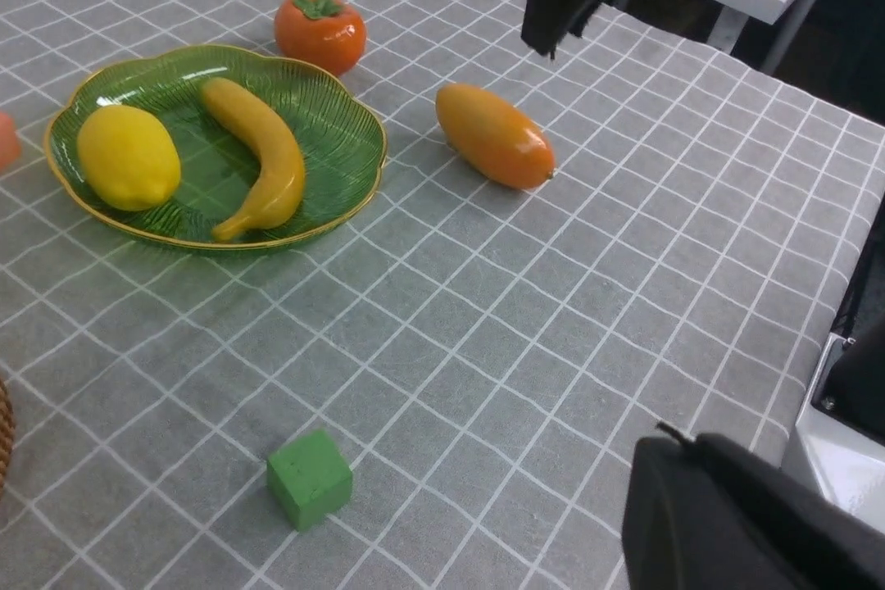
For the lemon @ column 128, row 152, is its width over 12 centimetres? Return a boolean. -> false
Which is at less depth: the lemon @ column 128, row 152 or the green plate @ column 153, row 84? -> Looks like the lemon.
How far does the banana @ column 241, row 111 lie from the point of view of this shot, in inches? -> 23.0 inches from the camera.
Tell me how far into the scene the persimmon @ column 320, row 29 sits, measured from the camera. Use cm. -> Roughly 64.4 centimetres from the viewpoint.
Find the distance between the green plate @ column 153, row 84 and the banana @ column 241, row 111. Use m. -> Looks like 0.082 metres.
